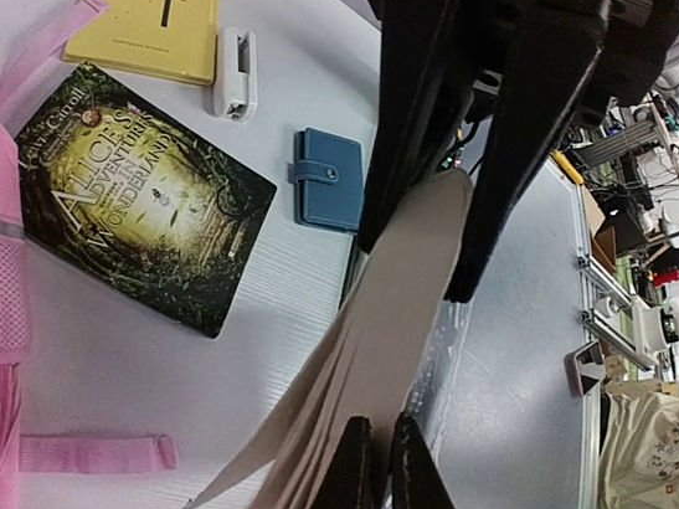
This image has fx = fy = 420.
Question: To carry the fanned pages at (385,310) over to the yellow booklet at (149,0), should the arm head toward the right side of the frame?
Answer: no

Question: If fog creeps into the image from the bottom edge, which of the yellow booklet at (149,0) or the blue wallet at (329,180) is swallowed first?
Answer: the blue wallet

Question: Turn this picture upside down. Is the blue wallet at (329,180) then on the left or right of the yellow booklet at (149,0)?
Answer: left

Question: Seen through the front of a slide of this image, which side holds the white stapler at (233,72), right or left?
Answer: left

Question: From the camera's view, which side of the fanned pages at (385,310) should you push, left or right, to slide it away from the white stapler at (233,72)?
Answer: left

